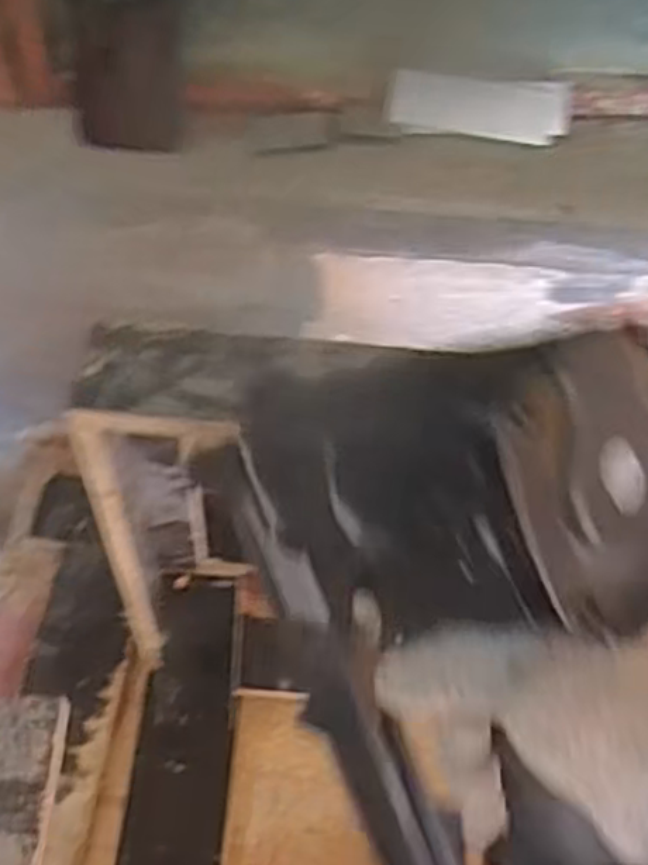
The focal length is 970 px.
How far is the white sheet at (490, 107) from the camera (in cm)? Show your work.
Opposite edges: (386, 102), (570, 117)
Physical size ≈ 13.3 cm
Apparent size = √((570 − 386)² + (117 − 102)²) = 185 px
Depth = focal length × physical size / apparent size = 970 × 13.3 / 185 = 69.7 cm
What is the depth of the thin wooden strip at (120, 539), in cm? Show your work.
Opposite edges: (79, 409), (160, 665)
Physical size ≈ 17.3 cm
Apparent size = √((160 − 79)² + (665 − 409)²) = 269 px
Depth = focal length × physical size / apparent size = 970 × 17.3 / 269 = 62.4 cm
